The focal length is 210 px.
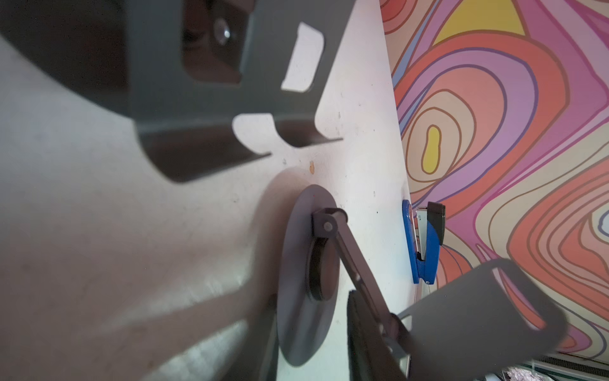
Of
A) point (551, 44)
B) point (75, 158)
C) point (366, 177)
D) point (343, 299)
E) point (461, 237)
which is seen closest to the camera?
point (75, 158)

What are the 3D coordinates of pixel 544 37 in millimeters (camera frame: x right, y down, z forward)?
(341, -200, 303)

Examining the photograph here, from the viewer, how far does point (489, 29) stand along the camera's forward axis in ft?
1.073

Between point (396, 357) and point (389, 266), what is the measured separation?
0.572 feet

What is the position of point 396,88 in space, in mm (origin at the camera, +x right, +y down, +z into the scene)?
(181, -183, 422)

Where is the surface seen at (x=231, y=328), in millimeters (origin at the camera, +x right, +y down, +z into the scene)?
(-28, 50, 81)

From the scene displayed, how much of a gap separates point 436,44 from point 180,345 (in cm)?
48.5

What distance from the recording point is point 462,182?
1.401 ft

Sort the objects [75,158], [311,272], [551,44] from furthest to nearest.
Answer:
1. [551,44]
2. [311,272]
3. [75,158]

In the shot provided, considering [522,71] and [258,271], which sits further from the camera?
[522,71]

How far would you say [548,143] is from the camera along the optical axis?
0.342 metres

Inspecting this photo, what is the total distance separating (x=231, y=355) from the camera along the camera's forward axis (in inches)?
3.14

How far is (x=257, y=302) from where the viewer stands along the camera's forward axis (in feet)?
0.300

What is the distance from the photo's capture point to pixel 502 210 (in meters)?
0.411

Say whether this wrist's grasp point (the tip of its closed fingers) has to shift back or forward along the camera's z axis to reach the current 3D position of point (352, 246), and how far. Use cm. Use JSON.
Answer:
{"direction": "forward", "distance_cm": 1.8}

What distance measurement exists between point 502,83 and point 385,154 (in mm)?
242

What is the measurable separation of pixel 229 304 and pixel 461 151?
474mm

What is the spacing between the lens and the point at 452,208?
17.99 inches

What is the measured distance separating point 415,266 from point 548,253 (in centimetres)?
26.6

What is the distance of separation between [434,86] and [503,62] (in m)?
0.094

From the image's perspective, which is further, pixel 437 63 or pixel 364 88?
pixel 437 63

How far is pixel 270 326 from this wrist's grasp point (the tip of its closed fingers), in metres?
0.024

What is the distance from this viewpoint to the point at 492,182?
1.317ft

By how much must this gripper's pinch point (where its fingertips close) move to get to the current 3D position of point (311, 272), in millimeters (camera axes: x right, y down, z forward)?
(3, -9, 16)

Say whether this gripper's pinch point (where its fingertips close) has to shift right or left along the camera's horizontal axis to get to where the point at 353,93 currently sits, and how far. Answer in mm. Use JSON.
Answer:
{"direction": "right", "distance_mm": 46}

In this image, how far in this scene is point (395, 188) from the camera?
324mm
